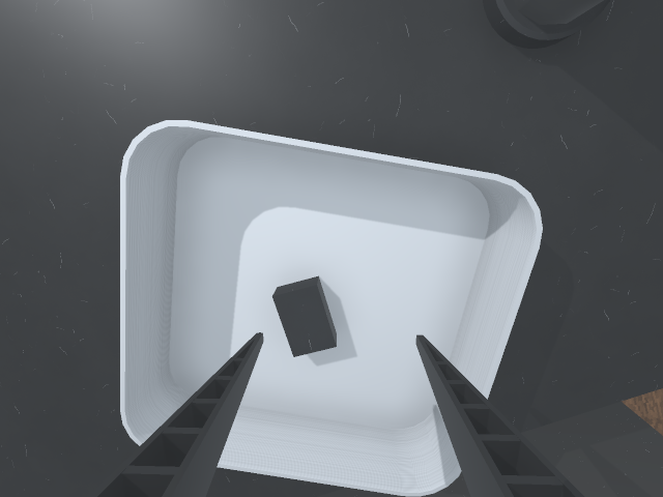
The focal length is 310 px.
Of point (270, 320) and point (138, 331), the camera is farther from point (270, 320).
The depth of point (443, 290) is 29.5 cm.
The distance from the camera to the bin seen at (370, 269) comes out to 29.2 cm.
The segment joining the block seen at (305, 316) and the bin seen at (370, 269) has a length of 7.3 cm.
